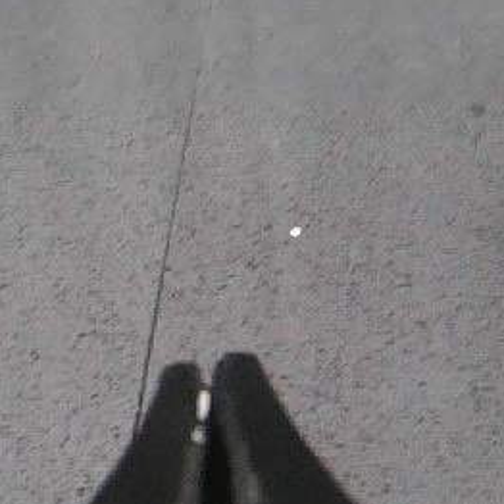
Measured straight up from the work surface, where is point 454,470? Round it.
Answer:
0 centimeters
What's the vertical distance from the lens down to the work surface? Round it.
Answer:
34 centimeters
